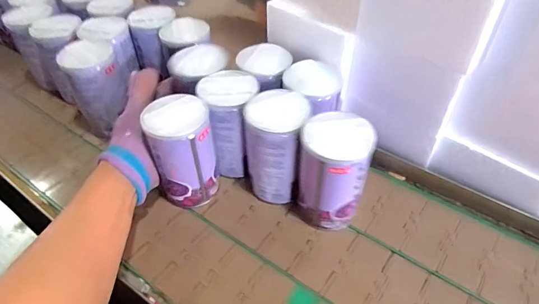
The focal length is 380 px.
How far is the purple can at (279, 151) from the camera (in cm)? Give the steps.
Edge pixels: (287, 89), (261, 200)
Real size ≈ 12.2 cm
Size in pixels = √((287 - 261)² + (200 - 89)²) = 114 px
Distance = focal length · real size / size in pixels = 380 · 12.2 / 114 = 40.7 cm
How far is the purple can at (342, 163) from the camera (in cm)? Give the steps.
Edge pixels: (346, 112), (313, 225)
Real size ≈ 11.8 cm
Size in pixels = √((346 - 313)² + (225 - 112)²) = 118 px
Distance = focal length · real size / size in pixels = 380 · 11.8 / 118 = 38.0 cm
